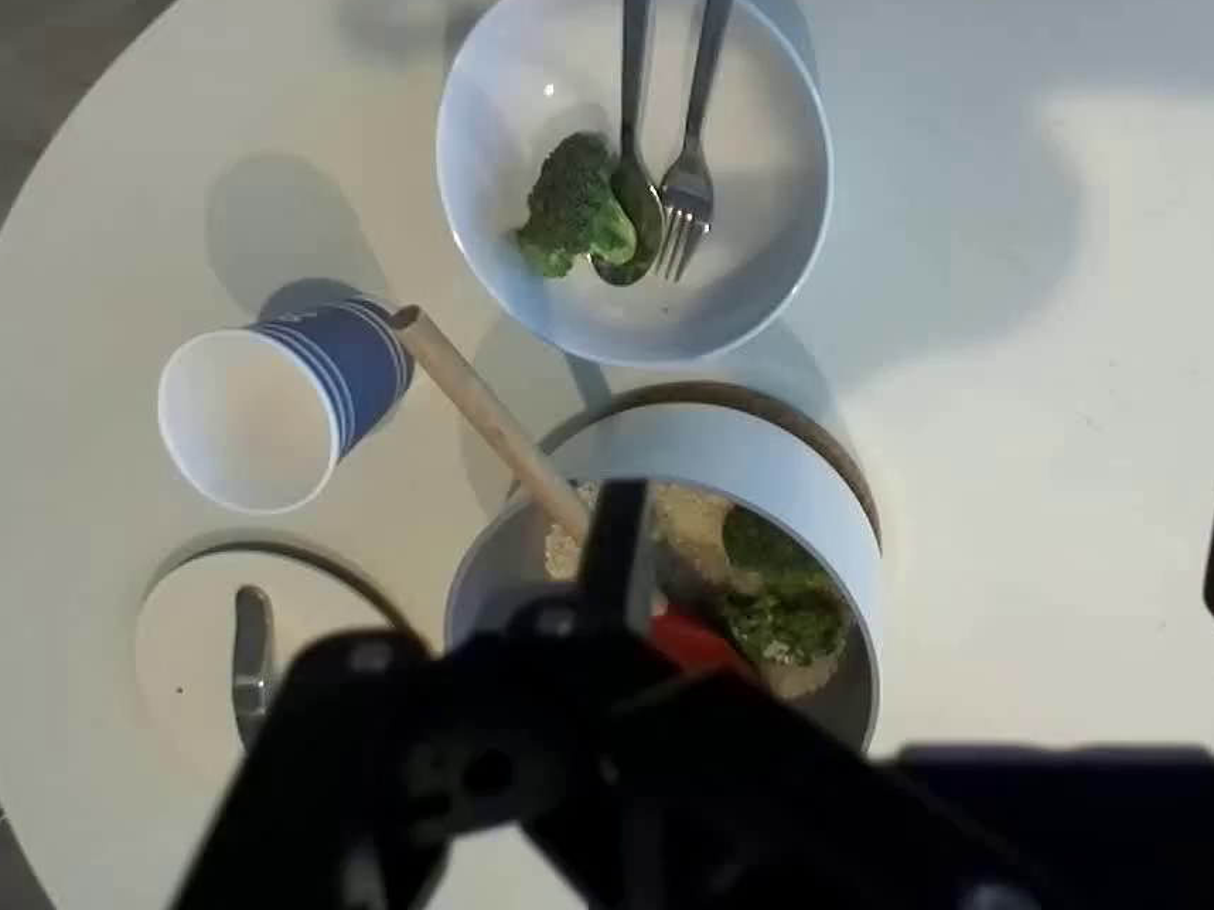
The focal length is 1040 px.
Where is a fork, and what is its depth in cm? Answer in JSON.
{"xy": [689, 176], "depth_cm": 49.9}
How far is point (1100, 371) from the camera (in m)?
0.505
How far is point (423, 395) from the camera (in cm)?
57.8
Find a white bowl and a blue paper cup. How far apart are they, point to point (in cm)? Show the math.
White bowl: at (532, 77), depth ≈ 49.9 cm
Blue paper cup: at (280, 388), depth ≈ 46.1 cm
Offset across the image ≈ 18.3 cm
Depth offset = 49.9 − 46.1 = 3.8 cm
Distance = √(offset across the image² + depth offset²) = √(18.3² + 3.8²) = 18.7 cm
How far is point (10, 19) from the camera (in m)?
1.369
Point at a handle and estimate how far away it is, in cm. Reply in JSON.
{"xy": [432, 348], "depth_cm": 35.5}
